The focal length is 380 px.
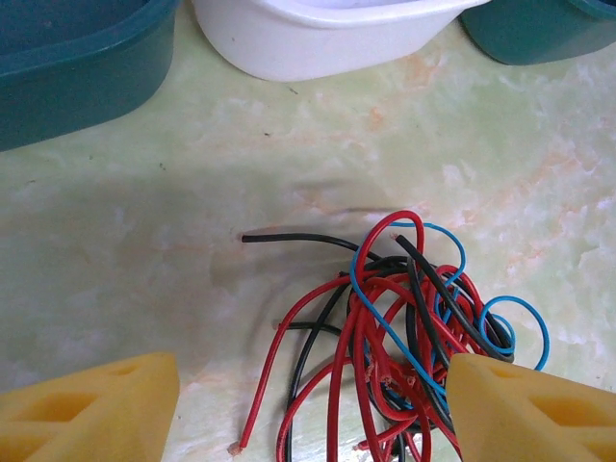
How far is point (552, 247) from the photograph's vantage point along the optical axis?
0.236 metres

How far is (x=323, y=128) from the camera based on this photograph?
20.1 cm

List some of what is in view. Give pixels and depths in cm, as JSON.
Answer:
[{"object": "marbled table", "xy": [145, 242], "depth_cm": 16.2}]

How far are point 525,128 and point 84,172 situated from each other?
259 millimetres

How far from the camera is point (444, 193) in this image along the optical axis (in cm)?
21.7

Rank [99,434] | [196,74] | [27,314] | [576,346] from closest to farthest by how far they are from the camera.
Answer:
[99,434] → [27,314] → [196,74] → [576,346]

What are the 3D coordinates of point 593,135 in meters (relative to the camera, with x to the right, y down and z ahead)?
(0.205, -0.069, 0.269)

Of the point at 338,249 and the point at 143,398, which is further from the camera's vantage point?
the point at 338,249

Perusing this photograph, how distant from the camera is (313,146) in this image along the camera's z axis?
0.646ft

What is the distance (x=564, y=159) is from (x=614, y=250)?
0.230 feet

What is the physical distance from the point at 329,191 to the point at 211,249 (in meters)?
0.067

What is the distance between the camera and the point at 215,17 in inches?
6.18

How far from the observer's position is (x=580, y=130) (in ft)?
0.874

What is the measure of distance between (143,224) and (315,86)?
0.114 metres

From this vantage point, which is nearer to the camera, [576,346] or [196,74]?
[196,74]

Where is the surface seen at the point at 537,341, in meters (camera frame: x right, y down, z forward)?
(0.133, 0.064, 0.217)

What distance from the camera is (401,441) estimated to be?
0.575ft

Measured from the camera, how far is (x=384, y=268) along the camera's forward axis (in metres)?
0.171
